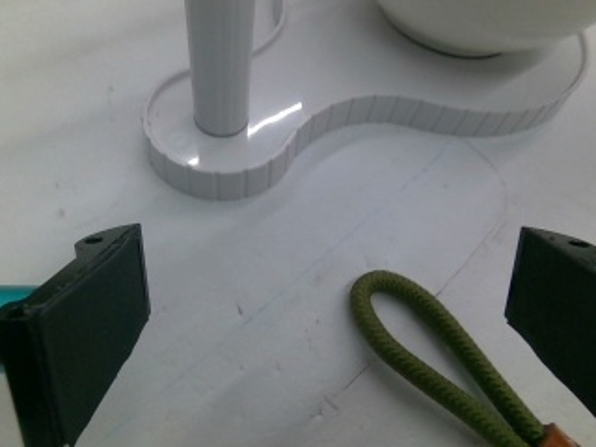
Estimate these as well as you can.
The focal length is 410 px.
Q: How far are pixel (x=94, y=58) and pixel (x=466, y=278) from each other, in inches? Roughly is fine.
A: about 7 inches
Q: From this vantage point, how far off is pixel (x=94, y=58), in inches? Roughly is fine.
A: about 7 inches
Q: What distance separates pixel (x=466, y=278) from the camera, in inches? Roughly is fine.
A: about 6 inches
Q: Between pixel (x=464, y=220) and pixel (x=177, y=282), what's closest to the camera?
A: pixel (x=177, y=282)
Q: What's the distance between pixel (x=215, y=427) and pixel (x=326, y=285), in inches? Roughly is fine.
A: about 2 inches
